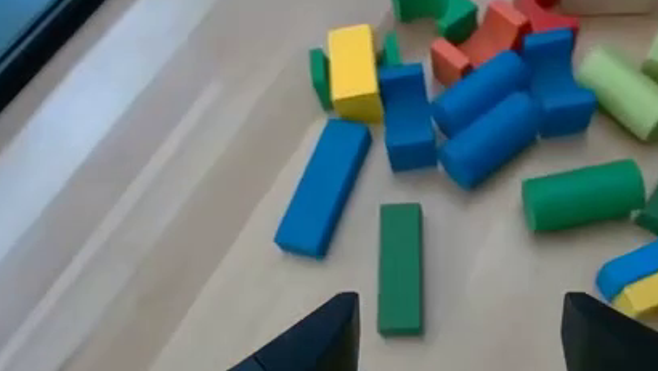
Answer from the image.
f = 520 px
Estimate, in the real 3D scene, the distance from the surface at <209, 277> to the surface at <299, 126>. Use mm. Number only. 118
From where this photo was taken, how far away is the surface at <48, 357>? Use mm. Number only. 327
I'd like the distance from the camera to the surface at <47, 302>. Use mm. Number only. 346
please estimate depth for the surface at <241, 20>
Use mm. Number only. 435
